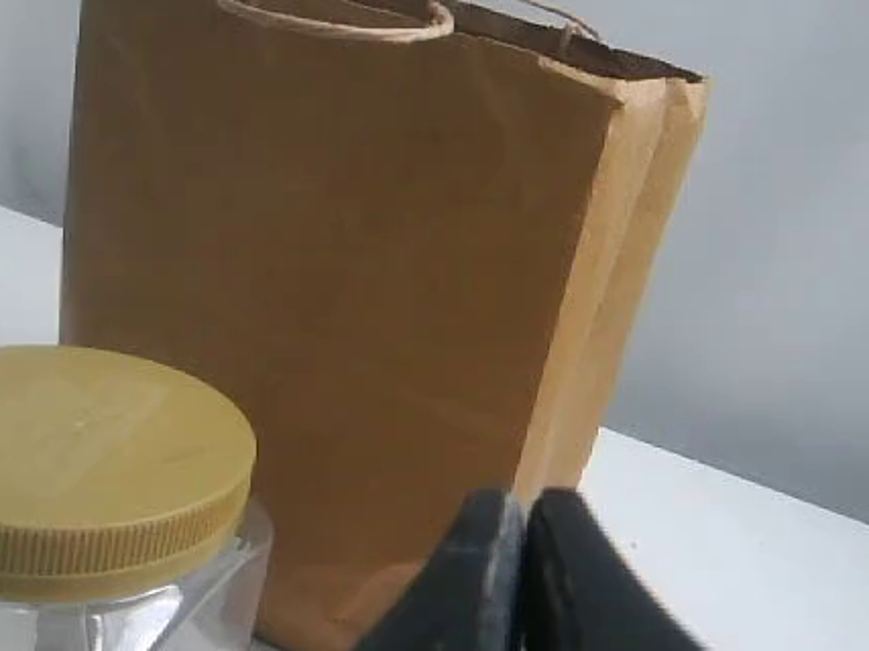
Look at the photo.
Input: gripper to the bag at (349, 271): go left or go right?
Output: left
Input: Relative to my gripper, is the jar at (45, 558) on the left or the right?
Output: left
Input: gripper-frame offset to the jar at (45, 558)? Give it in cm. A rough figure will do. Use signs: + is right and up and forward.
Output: (-10, -5, 9)
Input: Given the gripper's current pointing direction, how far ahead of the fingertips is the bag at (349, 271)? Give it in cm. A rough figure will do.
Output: 25
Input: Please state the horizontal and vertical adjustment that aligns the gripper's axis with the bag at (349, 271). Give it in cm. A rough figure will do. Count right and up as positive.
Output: (-6, -3)
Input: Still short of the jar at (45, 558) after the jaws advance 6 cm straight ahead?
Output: yes
